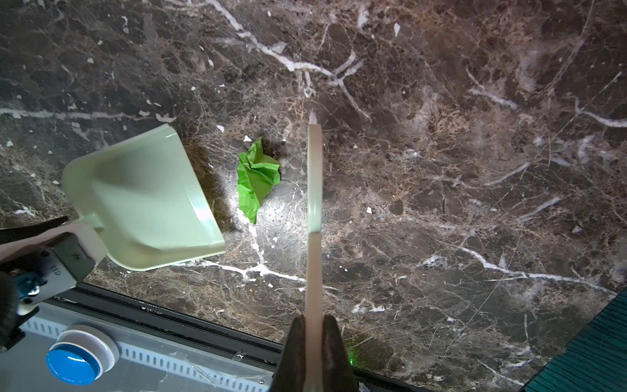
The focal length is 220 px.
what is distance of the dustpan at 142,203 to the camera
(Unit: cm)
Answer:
24.7 centimeters
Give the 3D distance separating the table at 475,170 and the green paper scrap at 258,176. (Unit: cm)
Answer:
22.1 centimeters
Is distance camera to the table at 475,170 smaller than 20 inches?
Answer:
Yes
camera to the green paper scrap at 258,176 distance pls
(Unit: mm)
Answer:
223 millimeters
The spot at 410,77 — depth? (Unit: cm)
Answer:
19.9 centimeters
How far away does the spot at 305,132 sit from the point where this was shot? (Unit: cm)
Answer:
22.1 centimeters
